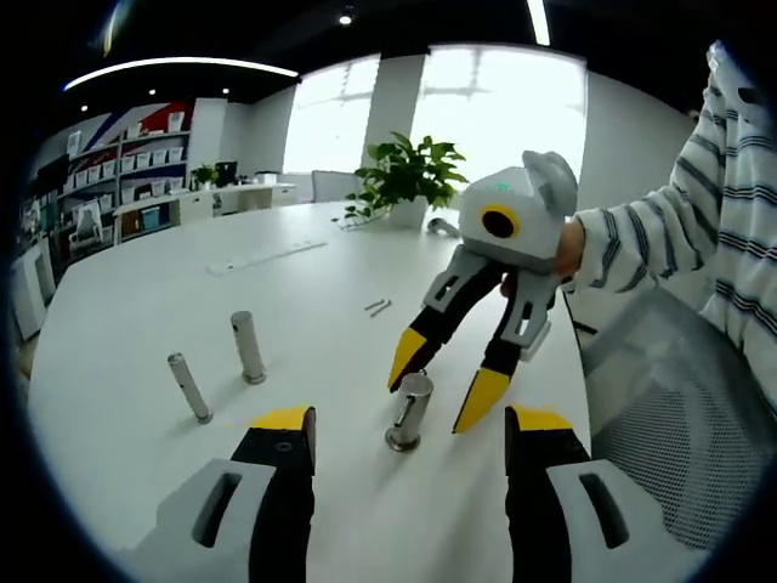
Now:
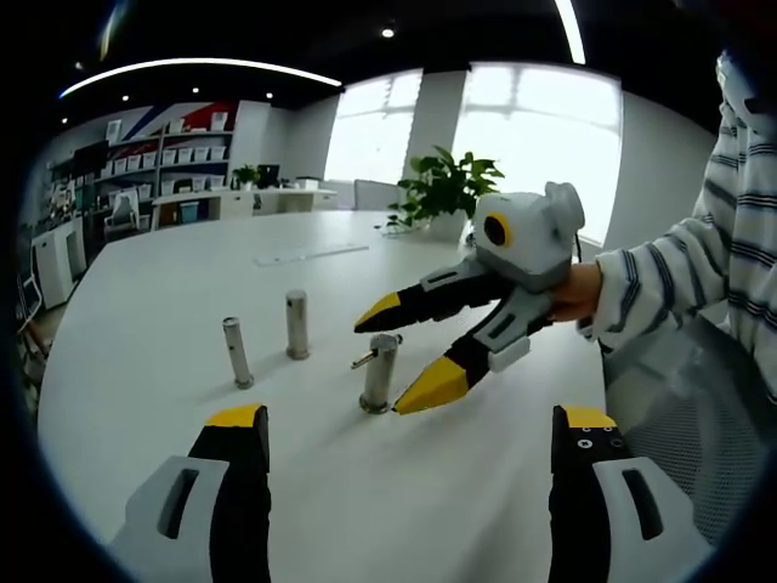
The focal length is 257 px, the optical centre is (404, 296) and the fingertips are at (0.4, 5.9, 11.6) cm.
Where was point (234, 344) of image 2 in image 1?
[184, 382]
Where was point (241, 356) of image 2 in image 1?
[194, 392]
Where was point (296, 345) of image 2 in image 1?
[251, 369]
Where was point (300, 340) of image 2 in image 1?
[253, 364]
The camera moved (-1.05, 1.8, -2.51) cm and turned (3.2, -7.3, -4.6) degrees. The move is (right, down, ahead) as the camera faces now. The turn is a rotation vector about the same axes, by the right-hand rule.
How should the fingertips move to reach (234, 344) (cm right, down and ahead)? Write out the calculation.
Same point in image 1: (184, 382)
Lens distortion: too large to triangulate
Depth by eye ≈ 16.2 cm
Right of the camera ≈ -13.0 cm
Down from the camera ≈ 3.6 cm
From the fingertips = (right, down, depth) - fingertips = (-13.0, 3.6, 16.2) - (0.4, 5.9, 11.6) = (-13.4, -2.3, 4.6) cm
Is that point where the fingertips would close? no
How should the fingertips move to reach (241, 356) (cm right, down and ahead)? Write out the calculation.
Same point in image 1: (194, 392)
Lens distortion: too large to triangulate
Depth by eye ≈ 17.1 cm
Right of the camera ≈ -13.0 cm
Down from the camera ≈ 4.8 cm
From the fingertips = (right, down, depth) - fingertips = (-13.0, 4.8, 17.1) - (0.4, 5.9, 11.6) = (-13.4, -1.1, 5.5) cm
Is that point where the fingertips would close? no
